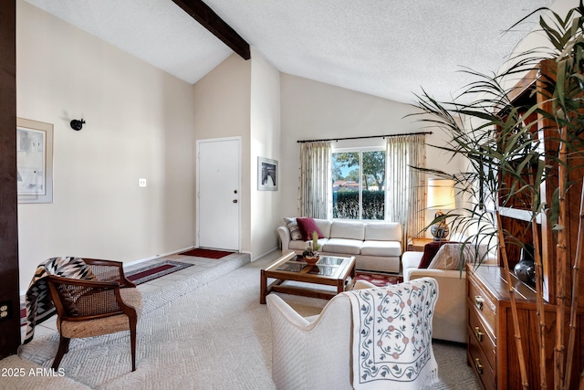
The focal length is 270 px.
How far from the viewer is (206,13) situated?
11.7ft

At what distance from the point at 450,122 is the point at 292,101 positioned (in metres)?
4.76

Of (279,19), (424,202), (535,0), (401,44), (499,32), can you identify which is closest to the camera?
(535,0)

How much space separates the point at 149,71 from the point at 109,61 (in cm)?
62

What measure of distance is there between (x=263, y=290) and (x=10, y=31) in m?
3.00

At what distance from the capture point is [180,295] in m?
3.16

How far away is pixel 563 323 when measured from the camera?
0.91m

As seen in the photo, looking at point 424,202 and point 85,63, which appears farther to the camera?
point 424,202

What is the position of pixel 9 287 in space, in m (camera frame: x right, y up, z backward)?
(-2.03, -0.66, -1.95)

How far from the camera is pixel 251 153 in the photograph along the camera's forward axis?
4.65m

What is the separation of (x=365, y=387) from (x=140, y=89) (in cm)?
460

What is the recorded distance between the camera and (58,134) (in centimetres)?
313

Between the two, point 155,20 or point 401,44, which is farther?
point 155,20

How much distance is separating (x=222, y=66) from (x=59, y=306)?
4.37 metres

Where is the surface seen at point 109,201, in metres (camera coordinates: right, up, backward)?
(-2.46, -0.09, -3.67)

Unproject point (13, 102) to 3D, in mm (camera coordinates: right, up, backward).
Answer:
(-2039, 674, -1986)

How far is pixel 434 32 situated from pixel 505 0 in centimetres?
61

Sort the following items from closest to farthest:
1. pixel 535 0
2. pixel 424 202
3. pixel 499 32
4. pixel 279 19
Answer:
pixel 535 0
pixel 499 32
pixel 279 19
pixel 424 202

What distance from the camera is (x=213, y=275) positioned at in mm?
3779

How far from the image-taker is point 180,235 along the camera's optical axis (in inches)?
189

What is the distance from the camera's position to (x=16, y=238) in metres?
2.01

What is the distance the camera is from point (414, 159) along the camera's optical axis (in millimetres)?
4668

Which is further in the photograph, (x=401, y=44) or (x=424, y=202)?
(x=424, y=202)
